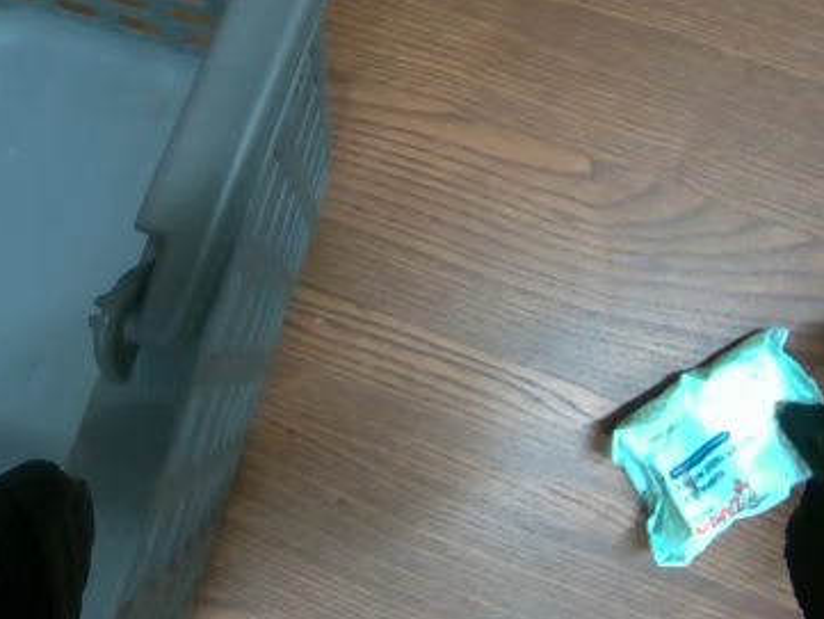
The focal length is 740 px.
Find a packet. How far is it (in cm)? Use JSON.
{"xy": [706, 453], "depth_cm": 36.4}
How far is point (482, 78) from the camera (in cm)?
42.5
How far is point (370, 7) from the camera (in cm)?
43.3
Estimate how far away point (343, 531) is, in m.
0.383
